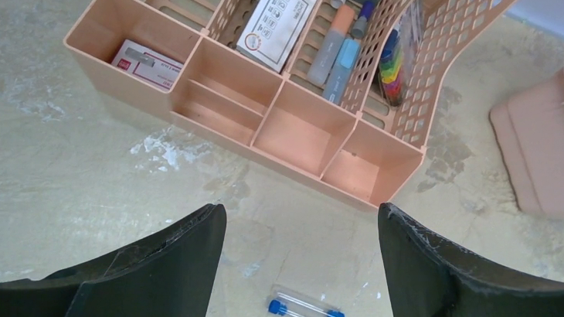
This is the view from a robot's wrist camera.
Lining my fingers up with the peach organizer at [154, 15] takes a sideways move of 0.132 m left.
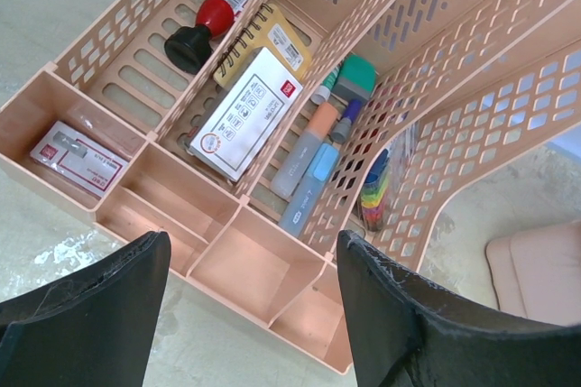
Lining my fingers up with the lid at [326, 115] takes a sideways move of 0.066 m right.
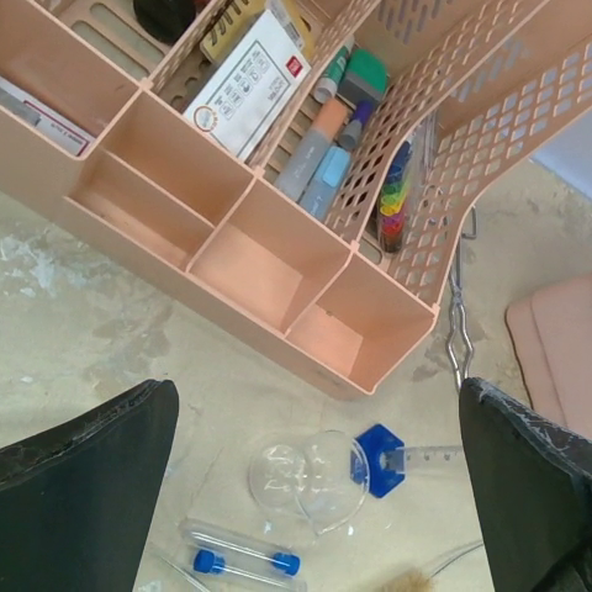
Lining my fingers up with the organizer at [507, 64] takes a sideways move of 0.156 m right.
